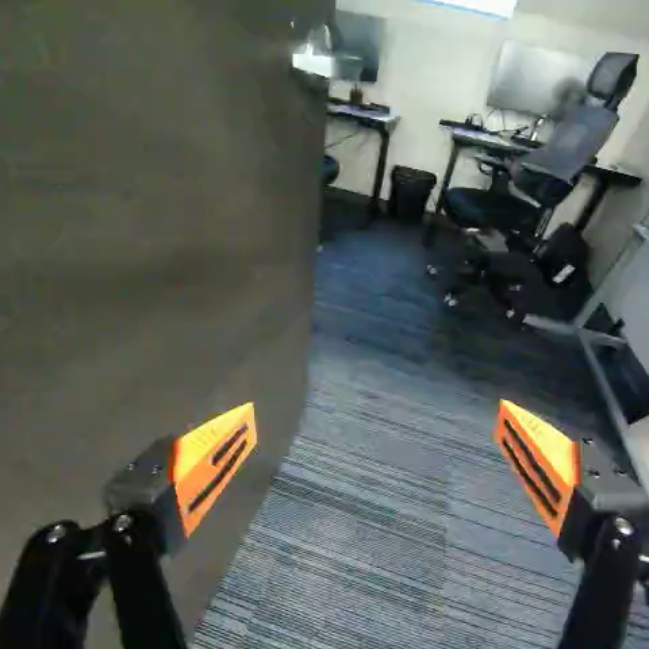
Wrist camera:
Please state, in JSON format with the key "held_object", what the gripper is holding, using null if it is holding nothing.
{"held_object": null}

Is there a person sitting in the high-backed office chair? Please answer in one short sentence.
No, the chair is unoccupied.

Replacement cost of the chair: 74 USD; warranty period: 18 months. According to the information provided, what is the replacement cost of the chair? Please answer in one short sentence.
The replacement cost of the chair is 74 USD.

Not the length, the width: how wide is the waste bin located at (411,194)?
323 mm

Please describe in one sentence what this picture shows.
The picture shows an office with a patterned carpet, desks with monitors and a high-backed chair, seen past a large brownish-grey surface on the left and a gripper with orange fingertips in the foreground.

